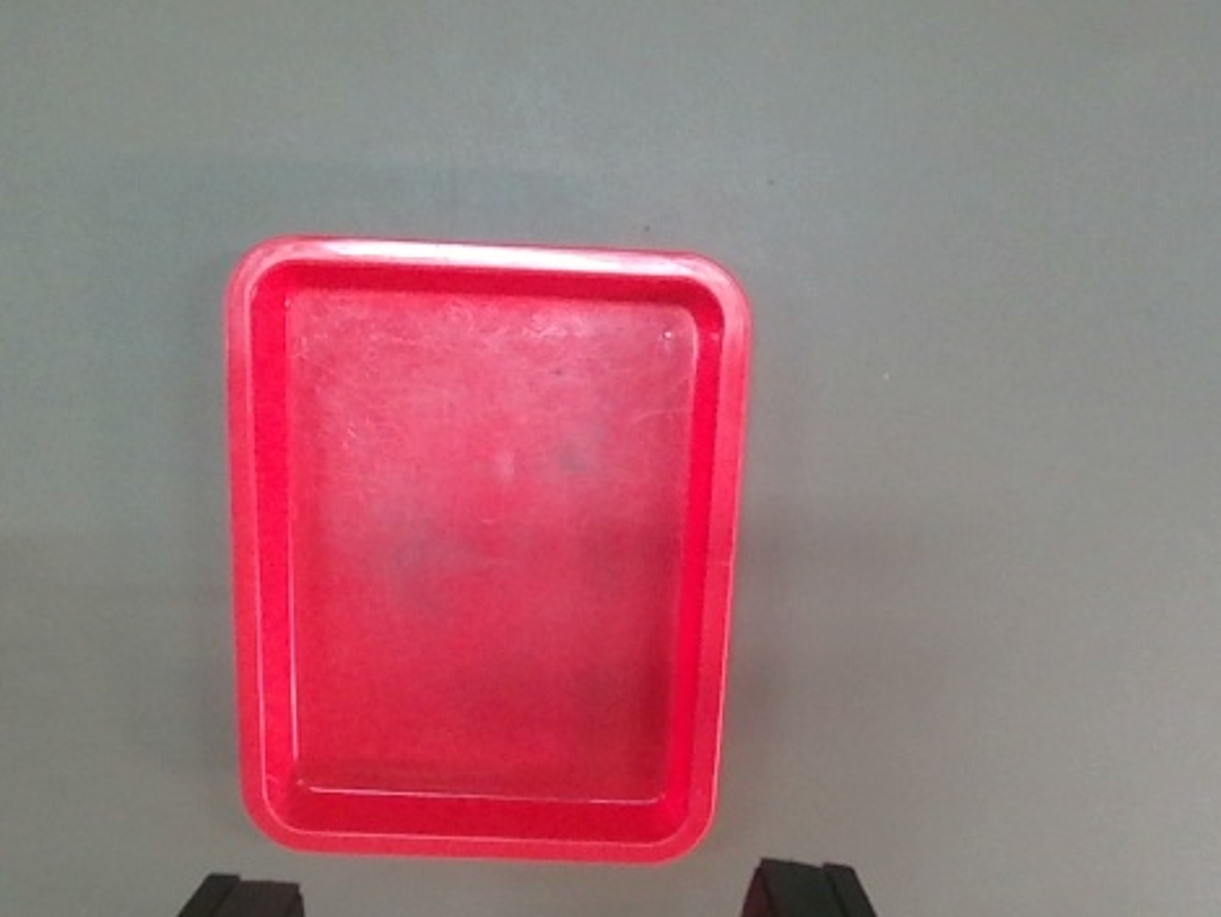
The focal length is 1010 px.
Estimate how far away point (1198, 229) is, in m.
0.525
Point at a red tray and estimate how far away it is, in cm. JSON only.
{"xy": [487, 437], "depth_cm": 54.5}
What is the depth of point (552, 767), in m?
0.588
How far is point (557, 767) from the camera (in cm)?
58.8
